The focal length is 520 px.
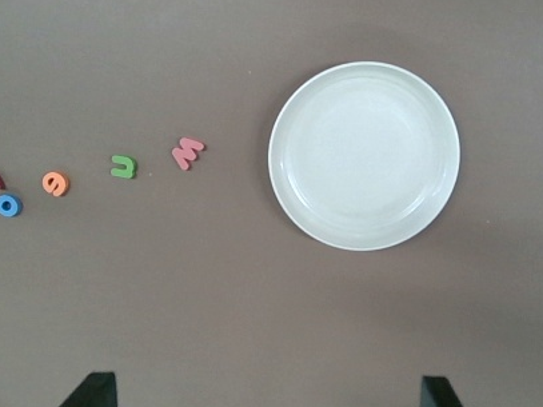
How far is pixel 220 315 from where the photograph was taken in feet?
2.01

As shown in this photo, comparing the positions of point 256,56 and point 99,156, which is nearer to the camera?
point 256,56

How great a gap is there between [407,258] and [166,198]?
0.28 m

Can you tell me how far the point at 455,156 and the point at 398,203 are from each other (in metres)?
0.08

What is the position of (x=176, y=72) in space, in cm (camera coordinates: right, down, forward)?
(-9.9, -13.8, 54.9)

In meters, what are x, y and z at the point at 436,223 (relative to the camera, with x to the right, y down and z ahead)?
(0.184, 0.022, 0.563)

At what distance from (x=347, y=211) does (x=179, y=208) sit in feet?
0.61

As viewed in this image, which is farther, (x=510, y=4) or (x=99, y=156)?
(x=99, y=156)

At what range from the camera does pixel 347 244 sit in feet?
1.84

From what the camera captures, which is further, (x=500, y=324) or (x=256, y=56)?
(x=500, y=324)

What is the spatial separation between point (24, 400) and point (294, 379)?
0.34 meters

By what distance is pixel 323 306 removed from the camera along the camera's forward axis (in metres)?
0.60

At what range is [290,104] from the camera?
0.52 m

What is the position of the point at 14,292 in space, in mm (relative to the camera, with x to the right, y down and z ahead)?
(-303, 105, 629)

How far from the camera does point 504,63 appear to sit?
516 mm

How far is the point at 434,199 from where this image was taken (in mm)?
541

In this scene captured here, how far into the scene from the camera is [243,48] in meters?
0.54

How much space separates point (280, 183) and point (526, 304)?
317mm

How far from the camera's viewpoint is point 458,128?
0.54 m

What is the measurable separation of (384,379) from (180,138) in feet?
1.22

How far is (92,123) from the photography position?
571 mm
